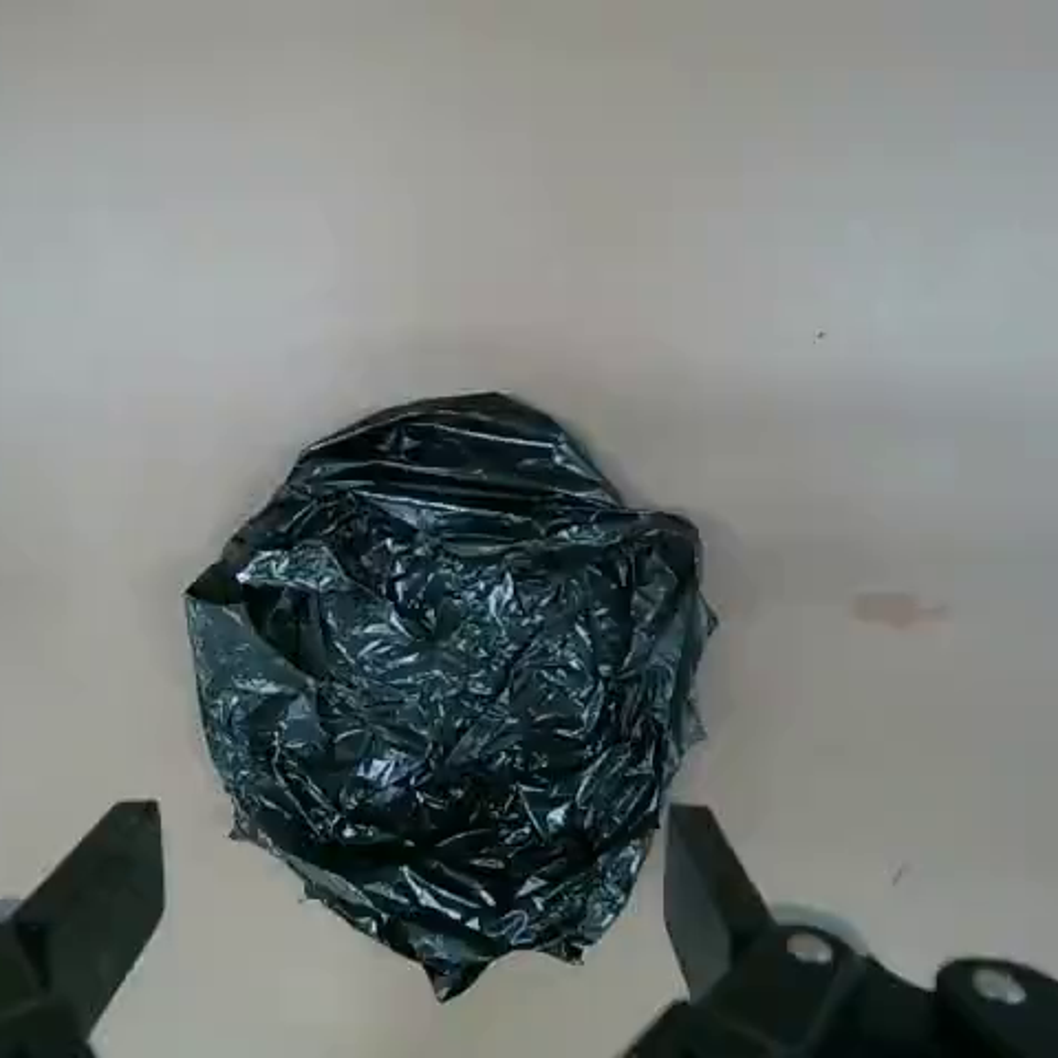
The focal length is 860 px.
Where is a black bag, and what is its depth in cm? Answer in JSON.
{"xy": [448, 644], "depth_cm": 56.5}
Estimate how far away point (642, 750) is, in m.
0.573
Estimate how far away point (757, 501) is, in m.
0.566
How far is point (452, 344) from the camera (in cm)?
54.1
